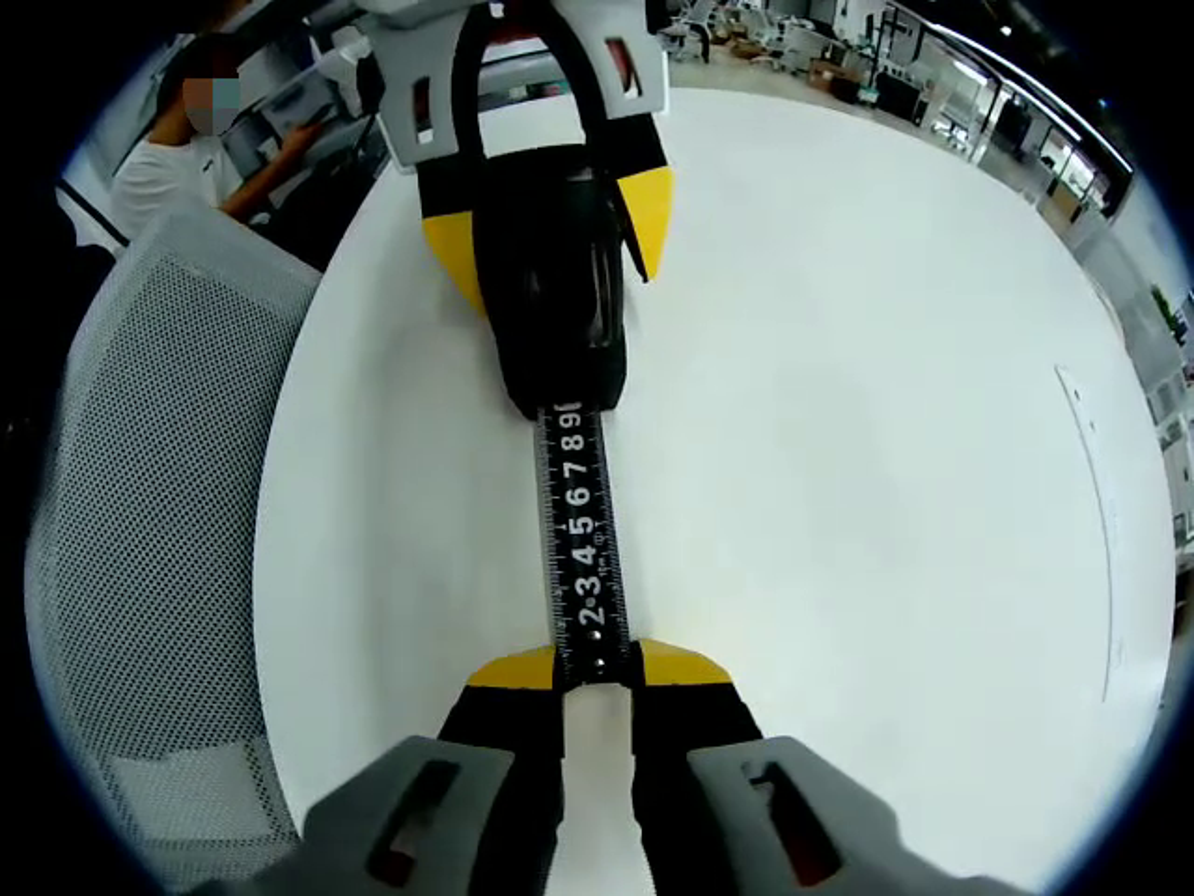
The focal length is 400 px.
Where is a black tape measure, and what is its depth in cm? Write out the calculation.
Position in the image: (583, 560)
Opposite edges: (544, 549), (616, 540)
Size in pixels = sqrt((616 - 544)^2 + (549 - 540)^2) = 73 px
True size: about 2.4 cm
Depth = focal length * true size / size in pixels = 400 * 2.4 / 73 = 13.2 cm
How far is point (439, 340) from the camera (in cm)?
17.7
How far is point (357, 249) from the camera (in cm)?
22.2
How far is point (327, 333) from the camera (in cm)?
19.2
